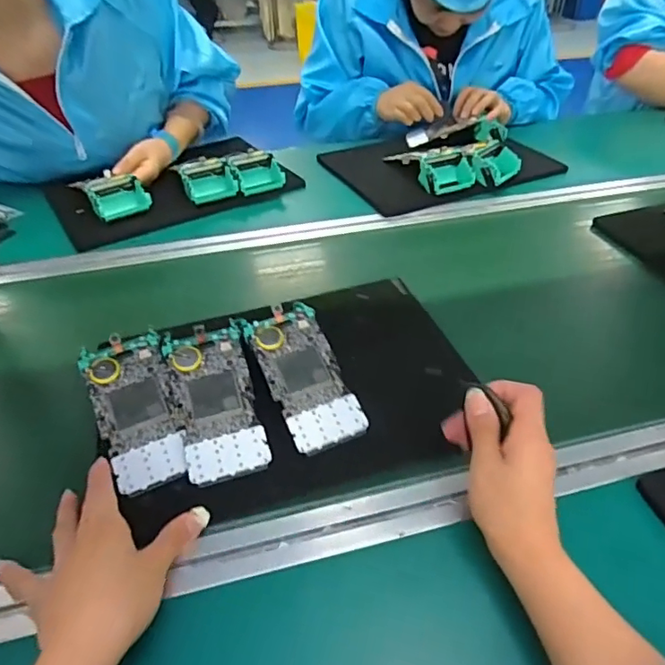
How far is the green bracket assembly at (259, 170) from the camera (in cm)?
81.1
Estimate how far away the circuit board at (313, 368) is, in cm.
48.6
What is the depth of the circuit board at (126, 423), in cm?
45.6
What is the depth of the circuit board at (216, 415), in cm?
46.6
